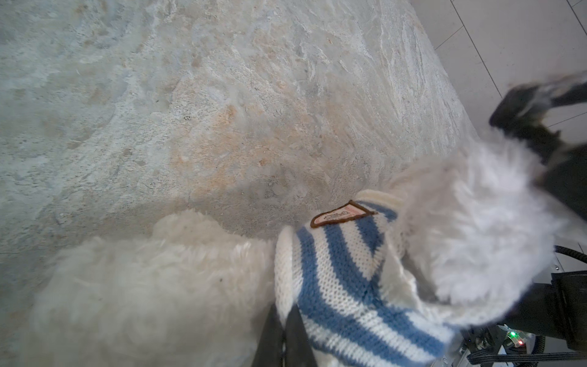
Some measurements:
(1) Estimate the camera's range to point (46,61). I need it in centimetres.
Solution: 16.6 centimetres from the camera.
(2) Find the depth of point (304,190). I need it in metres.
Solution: Point (304,190) sits about 0.238 metres away.
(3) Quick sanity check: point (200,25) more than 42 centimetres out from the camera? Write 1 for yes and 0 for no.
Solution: 0
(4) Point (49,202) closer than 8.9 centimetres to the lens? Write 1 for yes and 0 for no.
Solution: 0
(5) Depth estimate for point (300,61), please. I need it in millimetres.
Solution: Looks like 288 millimetres.
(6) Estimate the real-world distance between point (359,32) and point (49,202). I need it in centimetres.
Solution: 46.9 centimetres or so.
